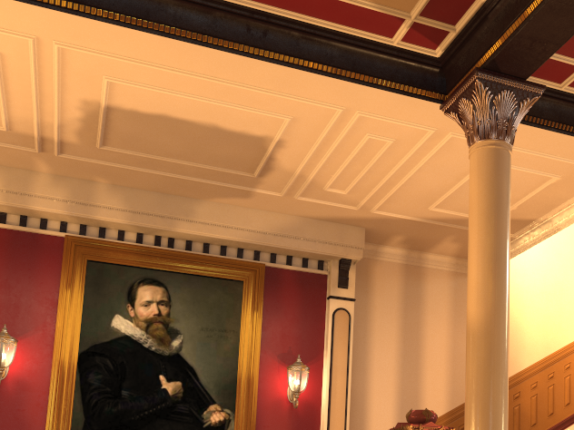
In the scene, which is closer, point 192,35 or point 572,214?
point 192,35

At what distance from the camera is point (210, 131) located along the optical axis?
29.6ft

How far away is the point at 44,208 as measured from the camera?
1020 cm

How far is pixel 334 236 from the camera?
36.4ft

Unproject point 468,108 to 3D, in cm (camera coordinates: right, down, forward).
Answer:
(151, -89, 691)

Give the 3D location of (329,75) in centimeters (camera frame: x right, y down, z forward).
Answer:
(34, -113, 704)

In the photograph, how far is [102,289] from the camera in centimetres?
1038

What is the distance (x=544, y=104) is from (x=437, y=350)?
16.7 feet

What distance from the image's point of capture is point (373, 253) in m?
11.9

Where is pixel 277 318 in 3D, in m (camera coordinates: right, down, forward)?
(-0.14, 1.39, 10.88)

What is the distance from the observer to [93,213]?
10.3m

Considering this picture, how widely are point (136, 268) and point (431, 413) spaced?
4917 millimetres

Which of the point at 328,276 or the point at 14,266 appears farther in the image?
the point at 328,276

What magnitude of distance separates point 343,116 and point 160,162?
247 cm

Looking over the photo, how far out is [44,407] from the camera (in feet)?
31.9

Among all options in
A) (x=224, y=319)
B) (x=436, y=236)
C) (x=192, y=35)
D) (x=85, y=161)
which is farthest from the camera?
(x=436, y=236)

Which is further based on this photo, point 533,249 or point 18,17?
point 533,249

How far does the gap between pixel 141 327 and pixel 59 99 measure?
305 cm

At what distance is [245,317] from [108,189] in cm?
232

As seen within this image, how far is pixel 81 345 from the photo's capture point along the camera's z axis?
10.1 metres

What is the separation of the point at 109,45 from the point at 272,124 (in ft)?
5.98

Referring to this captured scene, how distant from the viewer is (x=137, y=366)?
10.1 m

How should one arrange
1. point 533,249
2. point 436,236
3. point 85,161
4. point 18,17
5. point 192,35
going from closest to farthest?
point 192,35
point 18,17
point 85,161
point 436,236
point 533,249
